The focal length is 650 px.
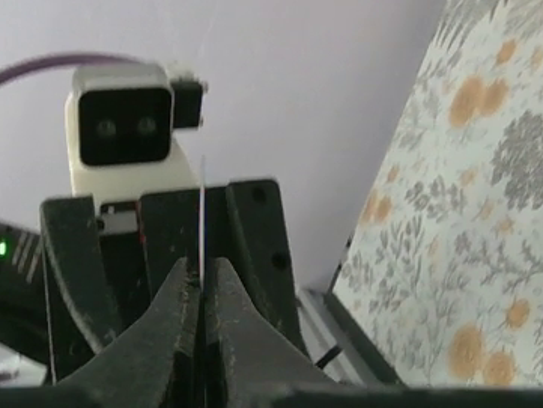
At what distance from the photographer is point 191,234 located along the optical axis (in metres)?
0.277

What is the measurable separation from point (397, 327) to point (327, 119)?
287 millimetres

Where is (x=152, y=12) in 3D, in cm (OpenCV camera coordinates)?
(-13.0, -20.8, 69.8)

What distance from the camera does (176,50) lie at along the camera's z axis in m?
0.712

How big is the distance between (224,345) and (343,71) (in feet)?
2.261

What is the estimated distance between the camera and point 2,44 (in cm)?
67.4

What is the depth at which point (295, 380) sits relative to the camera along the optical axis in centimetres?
8.1

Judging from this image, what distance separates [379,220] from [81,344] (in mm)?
454

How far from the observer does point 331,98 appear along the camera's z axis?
760 mm

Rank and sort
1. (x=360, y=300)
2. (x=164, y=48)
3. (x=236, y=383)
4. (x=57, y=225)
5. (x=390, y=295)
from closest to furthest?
(x=236, y=383), (x=57, y=225), (x=390, y=295), (x=360, y=300), (x=164, y=48)

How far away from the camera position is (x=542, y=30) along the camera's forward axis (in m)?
0.497

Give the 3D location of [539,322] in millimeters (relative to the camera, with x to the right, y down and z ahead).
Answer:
(160, 72, 409)

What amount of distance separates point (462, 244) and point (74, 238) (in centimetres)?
34.7

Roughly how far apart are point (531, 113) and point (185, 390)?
1.491ft

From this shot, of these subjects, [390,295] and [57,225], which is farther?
[390,295]

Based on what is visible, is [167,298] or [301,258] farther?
[301,258]

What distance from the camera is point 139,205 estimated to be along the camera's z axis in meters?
0.279

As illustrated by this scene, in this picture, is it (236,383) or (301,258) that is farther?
(301,258)

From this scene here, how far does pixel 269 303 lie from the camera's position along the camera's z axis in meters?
0.246

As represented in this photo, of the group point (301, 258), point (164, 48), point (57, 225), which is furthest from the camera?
point (301, 258)

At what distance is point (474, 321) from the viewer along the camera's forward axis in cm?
46.9

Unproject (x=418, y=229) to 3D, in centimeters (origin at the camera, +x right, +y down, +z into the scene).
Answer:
(12.6, 2.2, 58.1)

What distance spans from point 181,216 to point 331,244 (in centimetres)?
54.3
